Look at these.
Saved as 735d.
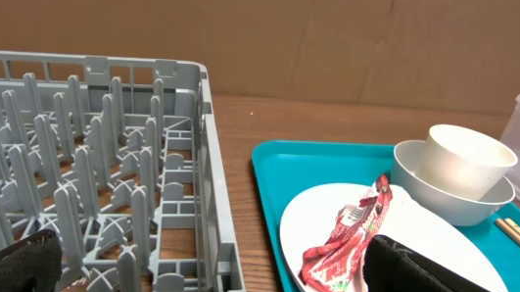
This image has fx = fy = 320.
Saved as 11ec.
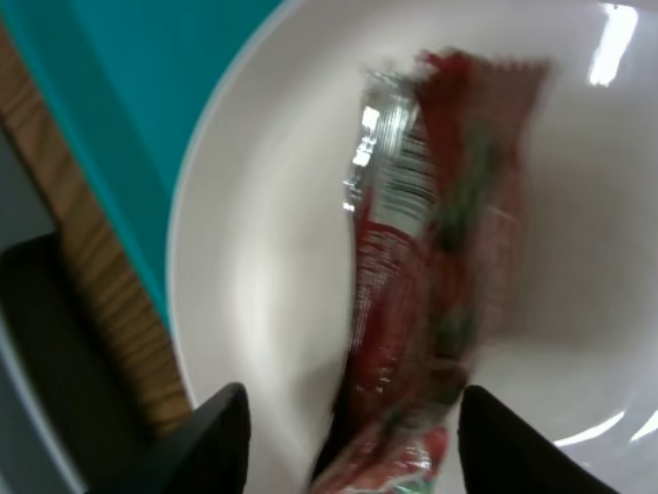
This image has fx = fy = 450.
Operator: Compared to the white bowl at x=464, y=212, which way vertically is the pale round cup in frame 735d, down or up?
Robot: up
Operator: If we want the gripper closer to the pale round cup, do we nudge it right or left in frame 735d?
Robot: right
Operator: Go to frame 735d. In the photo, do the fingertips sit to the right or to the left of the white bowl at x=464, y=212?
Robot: left
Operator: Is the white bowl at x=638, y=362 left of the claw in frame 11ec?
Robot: no
